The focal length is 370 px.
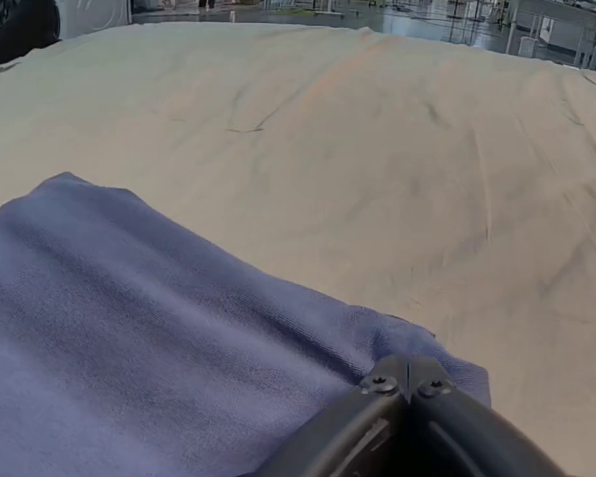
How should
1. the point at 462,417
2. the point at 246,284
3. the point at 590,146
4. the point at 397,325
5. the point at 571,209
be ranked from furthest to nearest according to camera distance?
the point at 590,146 → the point at 571,209 → the point at 246,284 → the point at 397,325 → the point at 462,417

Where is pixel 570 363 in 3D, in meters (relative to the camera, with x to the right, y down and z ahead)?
(0.122, 0.063, 0.134)

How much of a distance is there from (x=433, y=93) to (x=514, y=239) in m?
0.304

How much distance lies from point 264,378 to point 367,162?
196mm

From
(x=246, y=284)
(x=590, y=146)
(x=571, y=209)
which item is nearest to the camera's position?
(x=246, y=284)

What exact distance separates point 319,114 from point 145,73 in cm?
33.9

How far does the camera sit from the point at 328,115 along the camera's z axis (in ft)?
1.195

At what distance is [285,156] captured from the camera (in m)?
0.297

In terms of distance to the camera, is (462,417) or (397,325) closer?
(462,417)

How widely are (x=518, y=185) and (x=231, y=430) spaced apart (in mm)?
264

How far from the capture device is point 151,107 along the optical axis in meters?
0.399

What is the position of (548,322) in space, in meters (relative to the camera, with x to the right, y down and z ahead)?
(0.123, 0.047, 0.154)

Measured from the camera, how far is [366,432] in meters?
0.073

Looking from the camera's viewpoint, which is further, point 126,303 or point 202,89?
point 202,89

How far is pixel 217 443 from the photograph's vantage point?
0.130 metres

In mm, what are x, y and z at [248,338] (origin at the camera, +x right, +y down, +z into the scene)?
(-23, 43, 159)

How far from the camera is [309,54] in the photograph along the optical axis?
60.4 centimetres

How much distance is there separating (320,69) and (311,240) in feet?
1.277

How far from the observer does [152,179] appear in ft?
0.909

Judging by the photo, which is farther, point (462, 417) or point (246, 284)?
point (246, 284)

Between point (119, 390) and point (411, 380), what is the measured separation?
0.126 metres

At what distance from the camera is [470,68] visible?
0.576m

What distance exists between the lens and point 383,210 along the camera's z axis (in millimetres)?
237
